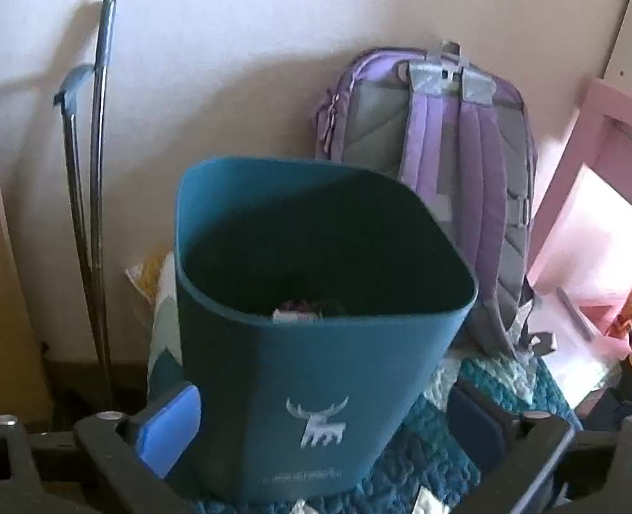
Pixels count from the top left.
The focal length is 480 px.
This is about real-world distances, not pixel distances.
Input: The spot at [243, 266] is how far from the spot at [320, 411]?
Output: 0.221 m
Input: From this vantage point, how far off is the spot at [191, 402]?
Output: 0.125 m
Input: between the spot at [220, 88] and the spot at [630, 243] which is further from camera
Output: the spot at [630, 243]
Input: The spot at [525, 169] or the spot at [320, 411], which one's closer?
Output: the spot at [320, 411]
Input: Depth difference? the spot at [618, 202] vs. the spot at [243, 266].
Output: 0.423 m
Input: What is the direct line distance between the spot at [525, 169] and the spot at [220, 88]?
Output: 0.463 m
